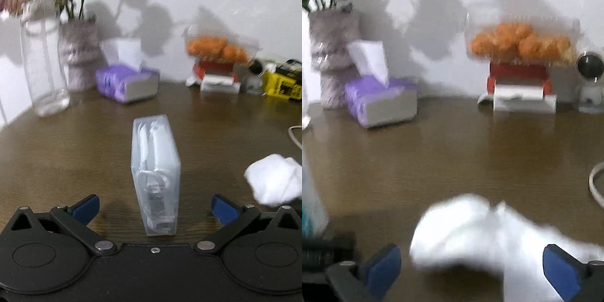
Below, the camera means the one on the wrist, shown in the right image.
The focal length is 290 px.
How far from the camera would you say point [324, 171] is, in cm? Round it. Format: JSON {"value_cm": 34}
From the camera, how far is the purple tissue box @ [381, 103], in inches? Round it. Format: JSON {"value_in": 18}
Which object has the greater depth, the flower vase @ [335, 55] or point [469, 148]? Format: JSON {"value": "flower vase @ [335, 55]"}
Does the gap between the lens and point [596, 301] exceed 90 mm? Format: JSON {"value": false}
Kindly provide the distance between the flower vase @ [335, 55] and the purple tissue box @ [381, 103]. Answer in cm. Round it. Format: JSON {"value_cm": 23}
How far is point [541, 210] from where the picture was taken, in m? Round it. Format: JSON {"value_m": 0.25}
